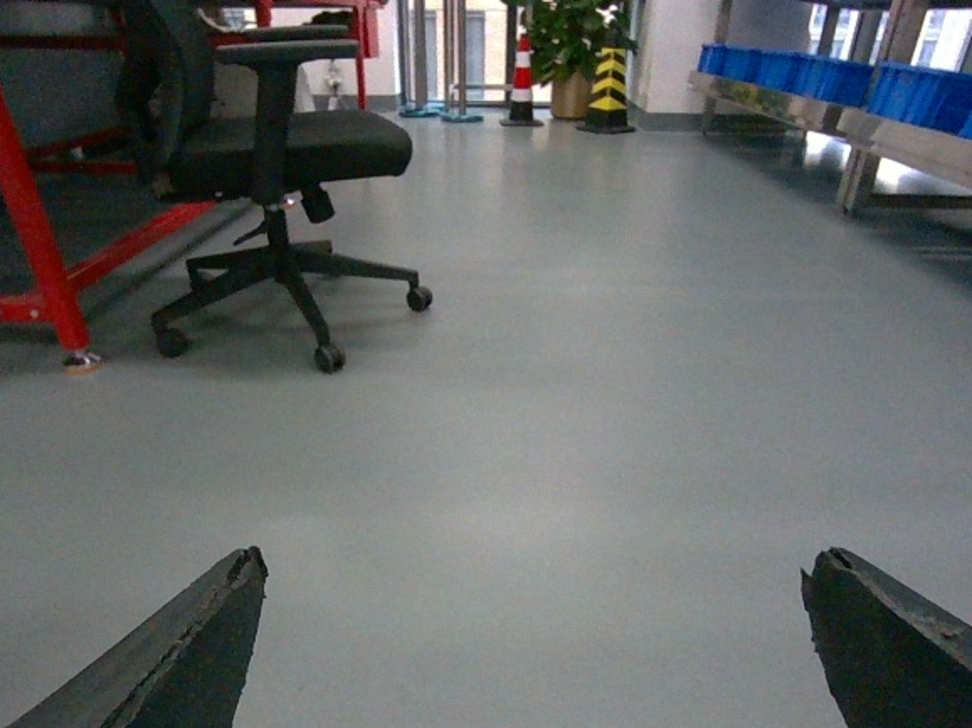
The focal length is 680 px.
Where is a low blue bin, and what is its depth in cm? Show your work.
Location: (927, 98)
Edge pixels: (917, 125), (930, 69)
Apparent size = sqrt((930 - 917)^2 + (125 - 69)^2) = 57 px
Physical size ≈ 15.1 cm
Distance from the camera = focal length * physical size / apparent size = 680 * 15.1 / 57 = 180.1 cm
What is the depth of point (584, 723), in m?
0.722
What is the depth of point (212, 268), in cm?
171.0
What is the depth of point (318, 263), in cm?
160.8
